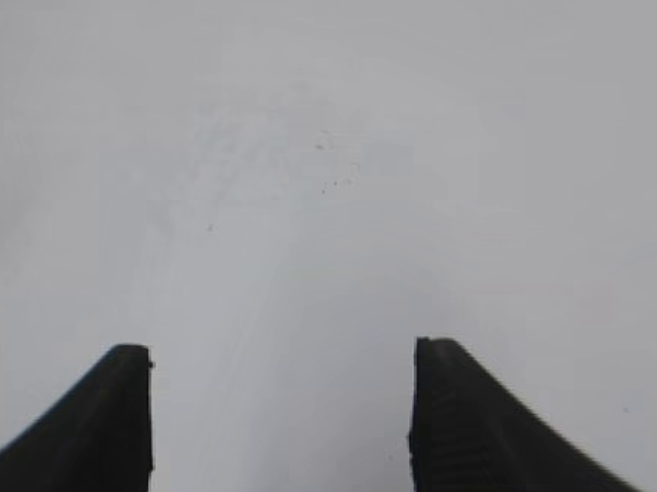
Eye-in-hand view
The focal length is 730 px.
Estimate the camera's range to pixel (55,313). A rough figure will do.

0.39m

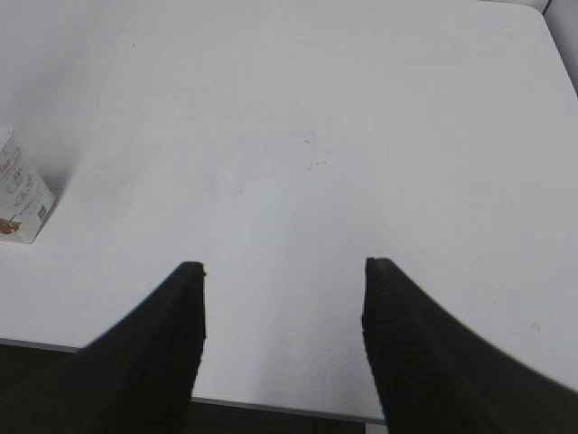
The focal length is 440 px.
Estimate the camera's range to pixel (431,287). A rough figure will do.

0.38m

